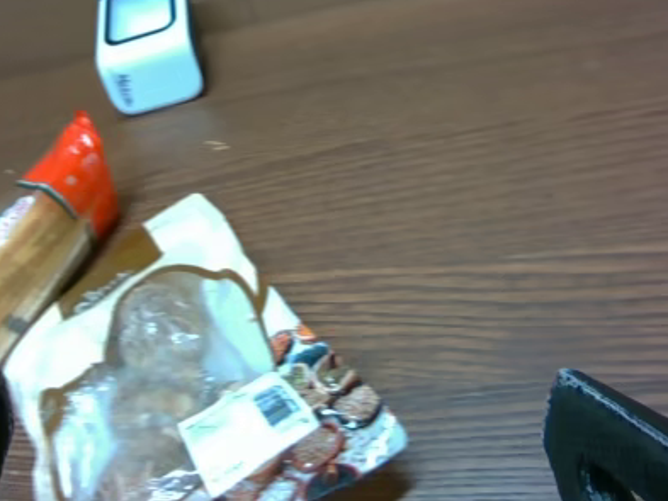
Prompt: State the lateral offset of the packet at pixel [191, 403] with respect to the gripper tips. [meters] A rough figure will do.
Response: 0.04 metres to the left.

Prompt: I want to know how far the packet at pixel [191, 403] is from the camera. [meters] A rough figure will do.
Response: Around 0.24 metres.

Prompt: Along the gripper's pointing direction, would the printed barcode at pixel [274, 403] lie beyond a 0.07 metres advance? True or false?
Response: True.

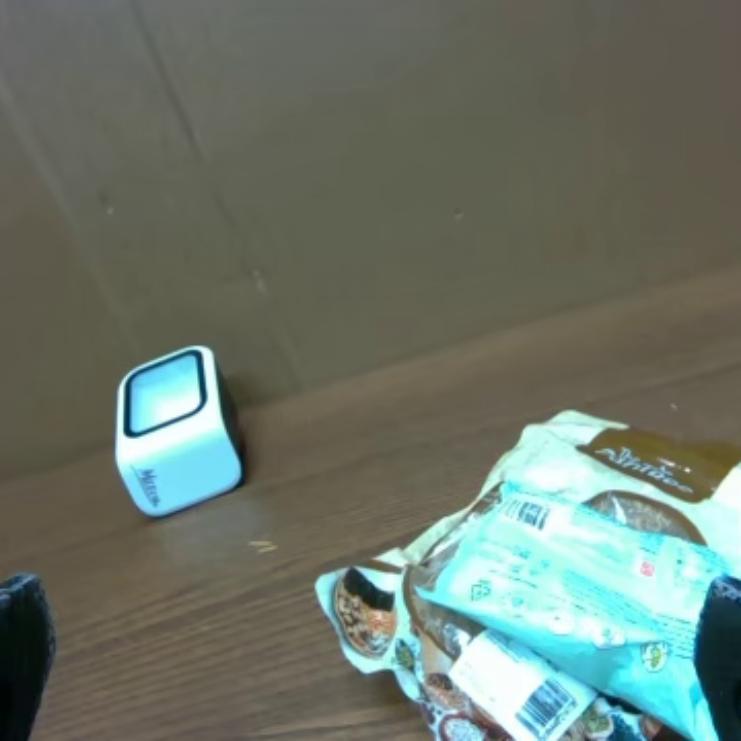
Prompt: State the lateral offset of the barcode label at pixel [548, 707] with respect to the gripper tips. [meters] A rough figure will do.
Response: 0.07 metres to the right.

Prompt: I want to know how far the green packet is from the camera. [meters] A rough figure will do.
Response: Around 0.27 metres.

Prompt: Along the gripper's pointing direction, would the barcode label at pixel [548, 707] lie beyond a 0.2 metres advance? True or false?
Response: False.

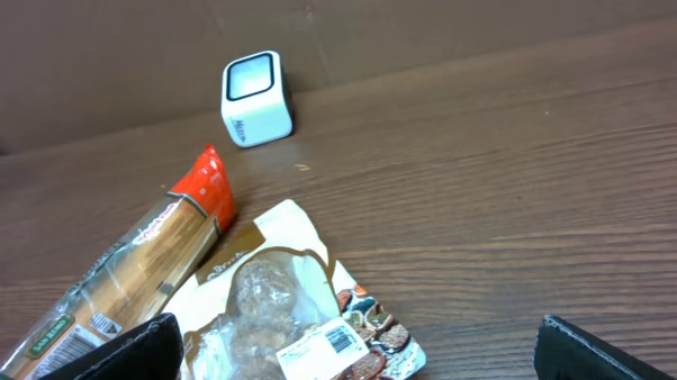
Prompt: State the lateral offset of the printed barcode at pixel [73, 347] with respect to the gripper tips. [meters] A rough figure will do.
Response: 0.21 metres to the left.

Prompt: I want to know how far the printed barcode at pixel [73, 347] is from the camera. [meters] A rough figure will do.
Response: Around 0.26 metres.

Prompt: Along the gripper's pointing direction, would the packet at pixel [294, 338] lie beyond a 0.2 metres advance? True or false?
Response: False.

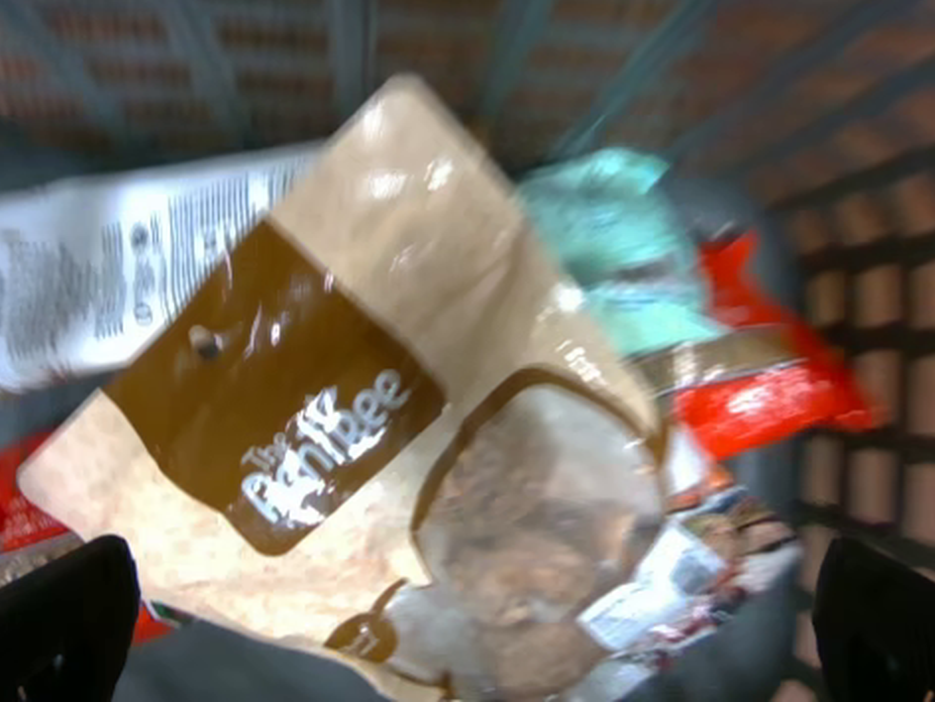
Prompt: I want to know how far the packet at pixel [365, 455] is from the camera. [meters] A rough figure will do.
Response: Around 0.17 metres.

